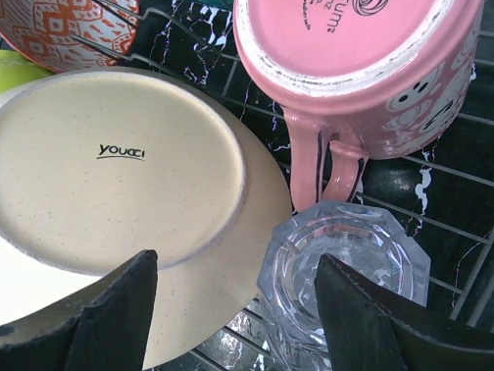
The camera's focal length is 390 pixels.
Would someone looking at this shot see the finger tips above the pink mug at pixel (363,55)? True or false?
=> False
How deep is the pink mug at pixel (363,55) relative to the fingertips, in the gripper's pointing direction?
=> 3.6 centimeters
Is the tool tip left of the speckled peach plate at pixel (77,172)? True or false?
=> False
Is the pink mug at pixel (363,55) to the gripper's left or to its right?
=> Right
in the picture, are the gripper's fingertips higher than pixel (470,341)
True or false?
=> True
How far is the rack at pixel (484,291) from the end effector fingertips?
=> 16.4 centimeters
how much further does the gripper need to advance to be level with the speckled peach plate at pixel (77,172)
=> 5.7 centimeters
